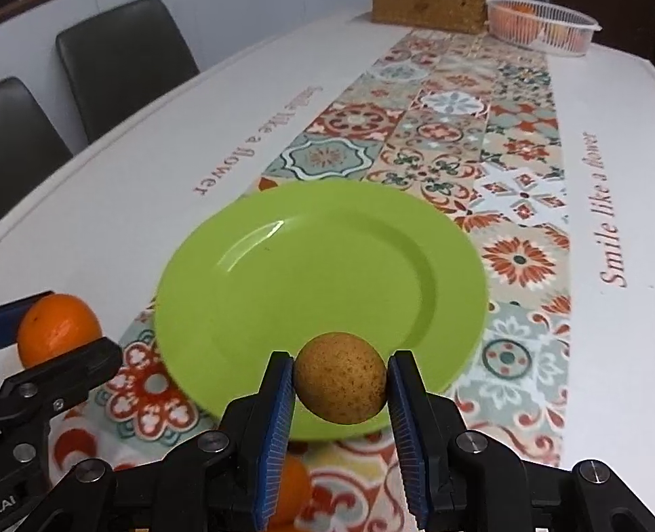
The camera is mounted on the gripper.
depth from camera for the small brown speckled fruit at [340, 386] About 10.3 cm.
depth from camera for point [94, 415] About 22.5 cm.
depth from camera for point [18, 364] About 25.4 cm.
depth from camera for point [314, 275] About 29.1 cm.
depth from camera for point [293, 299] About 27.8 cm.
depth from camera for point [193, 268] About 28.9 cm.
